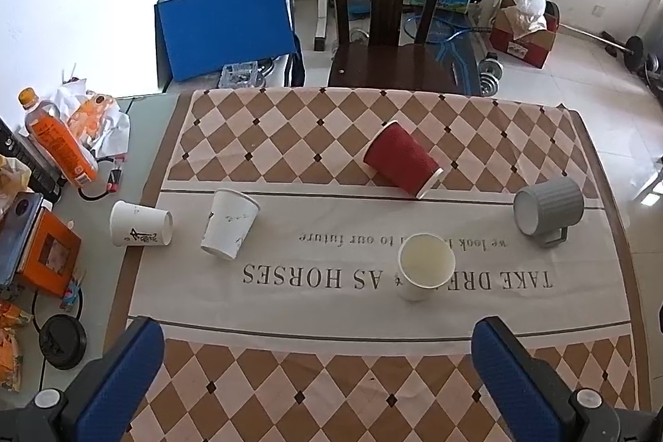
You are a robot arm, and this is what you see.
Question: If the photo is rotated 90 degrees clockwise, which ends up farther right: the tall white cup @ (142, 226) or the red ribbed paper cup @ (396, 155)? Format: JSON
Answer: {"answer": "the red ribbed paper cup"}

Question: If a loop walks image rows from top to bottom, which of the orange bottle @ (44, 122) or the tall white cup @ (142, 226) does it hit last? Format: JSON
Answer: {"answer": "the tall white cup"}

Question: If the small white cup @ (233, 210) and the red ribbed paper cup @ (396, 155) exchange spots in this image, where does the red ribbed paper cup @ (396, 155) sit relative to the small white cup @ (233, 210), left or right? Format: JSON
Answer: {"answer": "left"}

